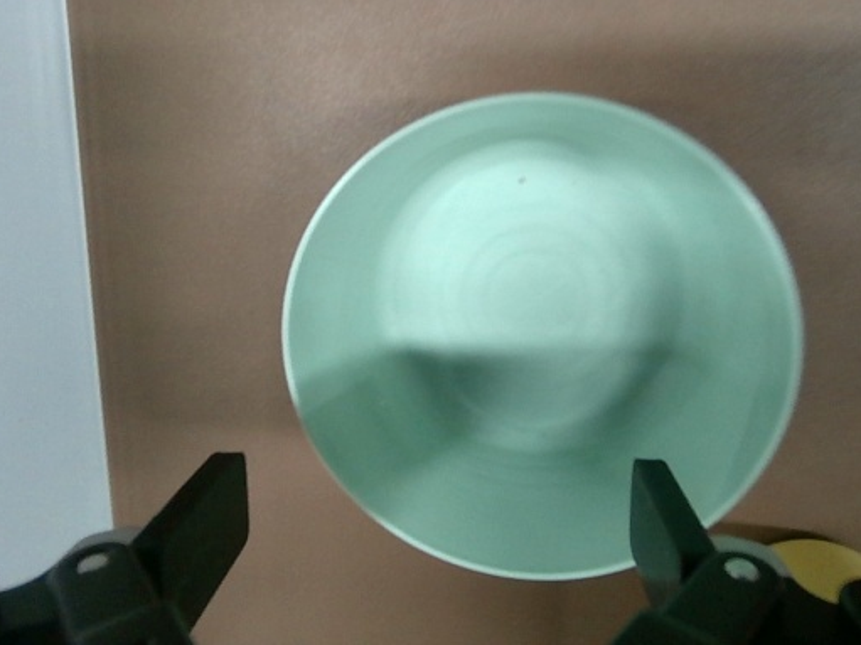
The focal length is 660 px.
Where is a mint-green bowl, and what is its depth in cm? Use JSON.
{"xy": [541, 295], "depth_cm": 19.2}
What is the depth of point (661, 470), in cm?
14.2
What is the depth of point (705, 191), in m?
0.17
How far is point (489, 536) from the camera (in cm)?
17.3
